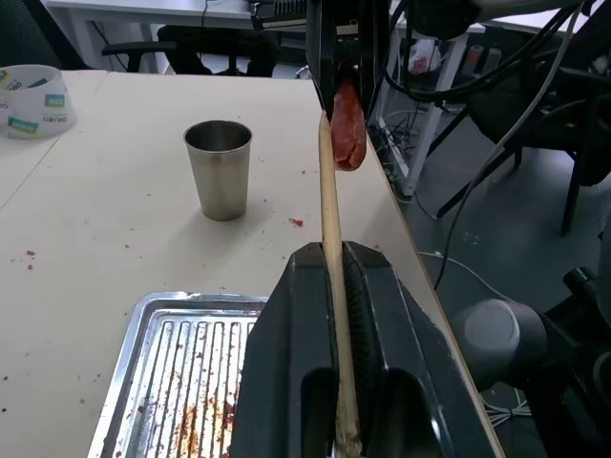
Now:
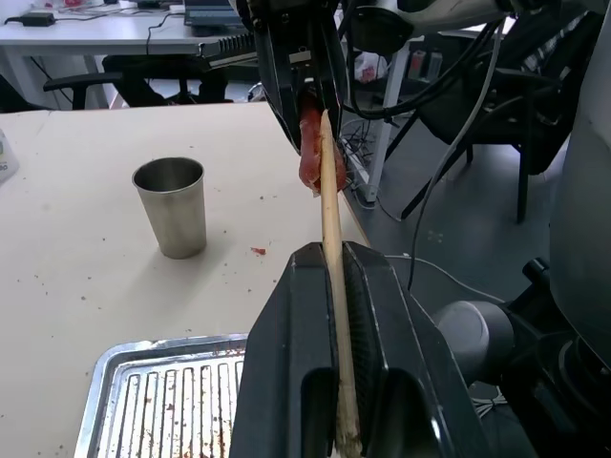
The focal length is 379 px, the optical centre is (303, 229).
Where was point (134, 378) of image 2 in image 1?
[168, 324]
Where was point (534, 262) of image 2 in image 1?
[577, 272]
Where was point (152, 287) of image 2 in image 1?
[191, 244]
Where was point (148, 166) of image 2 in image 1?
[199, 126]
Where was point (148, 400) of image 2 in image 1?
[179, 346]
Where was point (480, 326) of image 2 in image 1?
[511, 326]
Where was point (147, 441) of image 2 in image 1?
[176, 382]
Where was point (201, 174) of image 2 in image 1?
[250, 138]
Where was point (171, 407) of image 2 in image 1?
[200, 356]
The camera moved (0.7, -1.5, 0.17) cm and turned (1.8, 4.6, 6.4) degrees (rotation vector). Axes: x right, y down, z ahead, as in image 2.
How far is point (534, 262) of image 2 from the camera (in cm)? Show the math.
Same point in image 1: (577, 272)
Lens distortion: too large to triangulate
Depth by eye: about 54.5 cm
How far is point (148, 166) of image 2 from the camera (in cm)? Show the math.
Same point in image 1: (199, 126)
Lens distortion: small
With the camera's turn undone = (199, 126) rotated by (-1.8, -4.6, -6.4) degrees = (156, 150)
Parallax in y = 150 - 166 = -16 px
Pixels from centre = 150 - 229 = -79 px
Depth = (focal length * move down - pixels from centre * move ahead) / parallax = (379 * (-1.5) - (-79) * 0.17) / (-16) = (-568.5 - (-13.43)) / (-16) = -555.07 / (-16) = 34.7 cm
